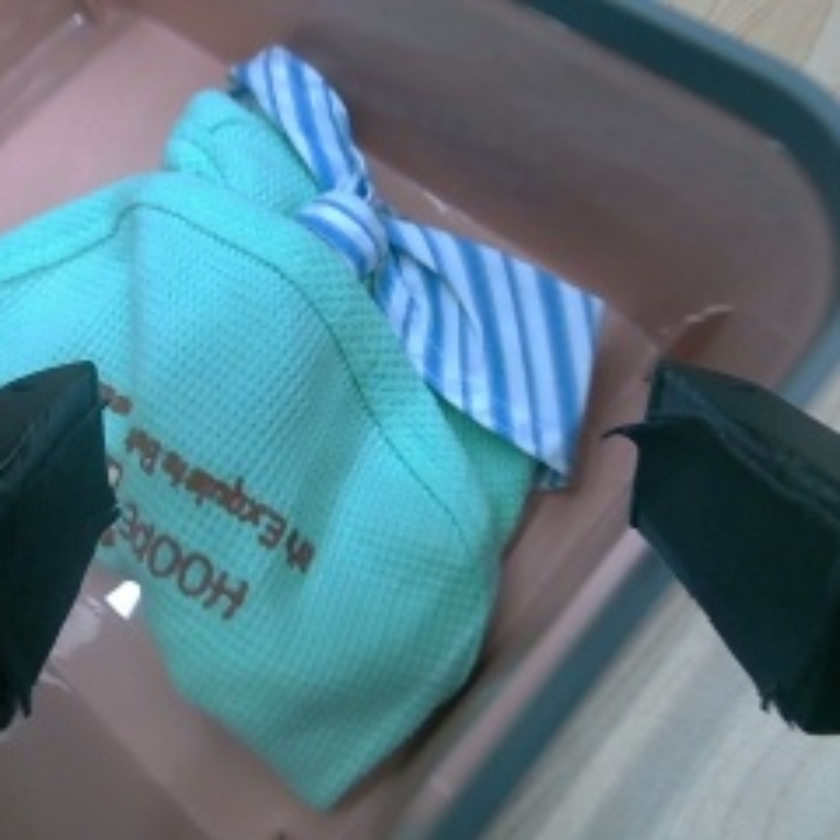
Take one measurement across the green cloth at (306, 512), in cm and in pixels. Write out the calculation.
Real size ≈ 16.2 cm
Edge pixels: (69, 204), (447, 695)
Size in pixels = √((447 - 69)² + (695 - 204)²) = 620 px
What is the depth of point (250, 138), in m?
0.204
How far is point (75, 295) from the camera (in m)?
0.206
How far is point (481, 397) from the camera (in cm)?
18.7
